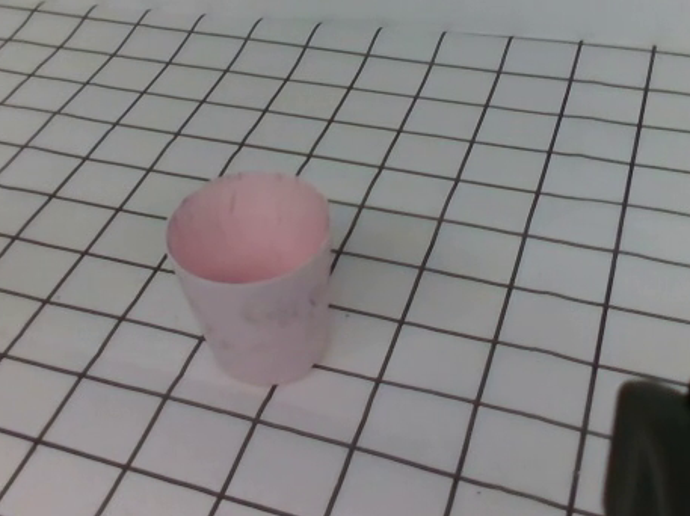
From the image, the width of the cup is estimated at 2.6 in.
